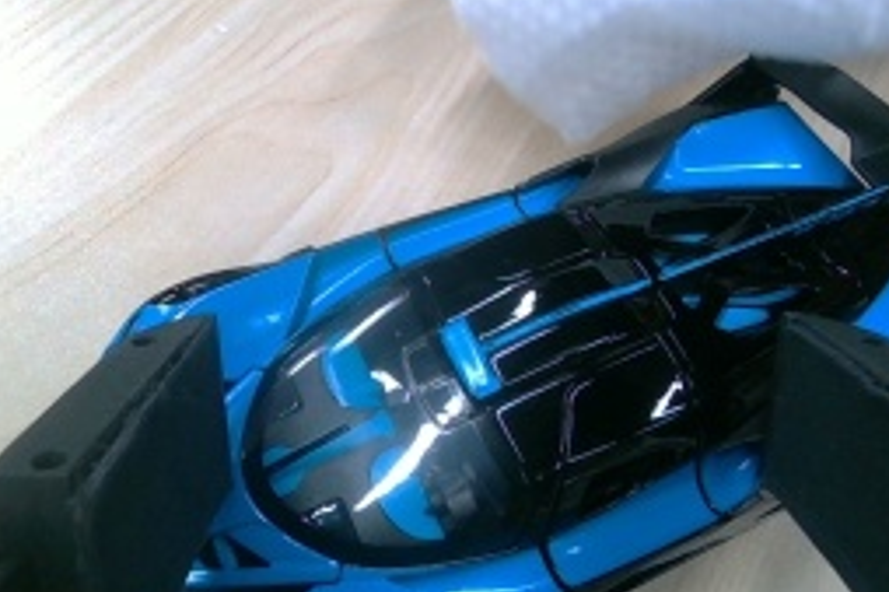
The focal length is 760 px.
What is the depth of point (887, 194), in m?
0.121
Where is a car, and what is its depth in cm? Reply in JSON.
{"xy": [498, 362], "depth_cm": 9.9}
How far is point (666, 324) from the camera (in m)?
0.103
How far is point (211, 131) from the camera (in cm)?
16.4
